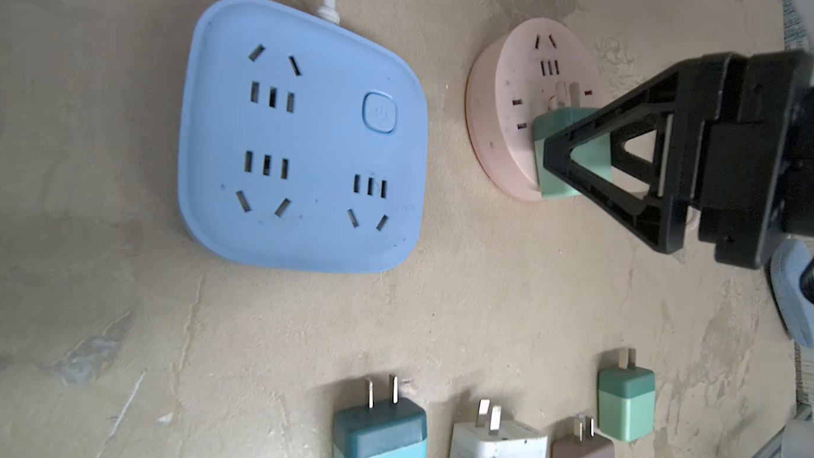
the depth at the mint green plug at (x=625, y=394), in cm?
30.1 cm
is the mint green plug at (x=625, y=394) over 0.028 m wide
yes
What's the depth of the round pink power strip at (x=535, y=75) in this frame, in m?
0.247 m
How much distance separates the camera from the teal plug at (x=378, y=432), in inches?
7.2 in
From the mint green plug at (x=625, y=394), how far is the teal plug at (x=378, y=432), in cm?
20.2 cm
